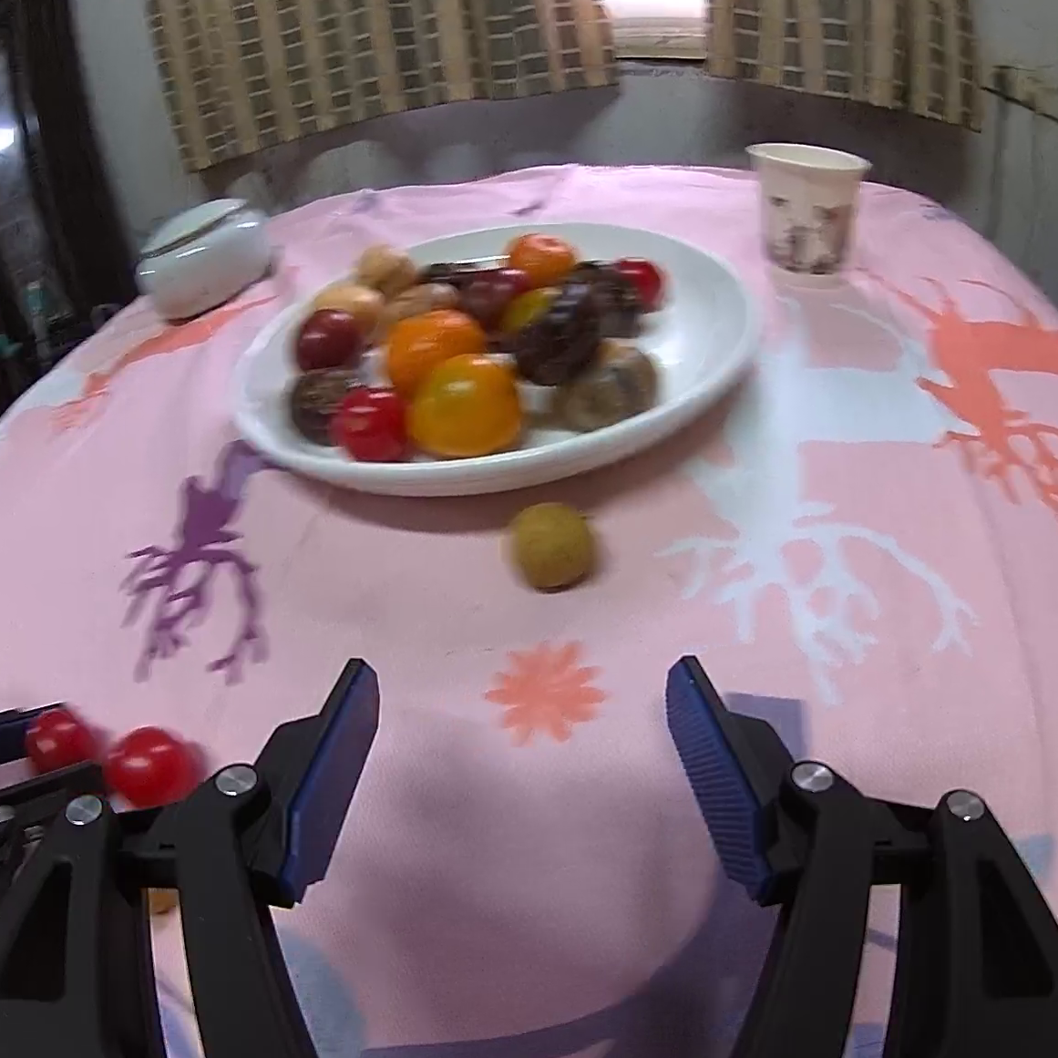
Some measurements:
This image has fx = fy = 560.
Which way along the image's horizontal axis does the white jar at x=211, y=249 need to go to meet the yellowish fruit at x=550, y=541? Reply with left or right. Right.
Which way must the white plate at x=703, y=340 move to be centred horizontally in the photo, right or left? Left.
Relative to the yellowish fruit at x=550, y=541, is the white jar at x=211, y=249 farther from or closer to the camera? Farther.
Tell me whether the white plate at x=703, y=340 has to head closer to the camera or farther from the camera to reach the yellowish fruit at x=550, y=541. Closer.
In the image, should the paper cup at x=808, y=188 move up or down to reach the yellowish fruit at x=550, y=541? Down.
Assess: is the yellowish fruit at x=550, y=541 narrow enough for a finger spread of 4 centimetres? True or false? True.
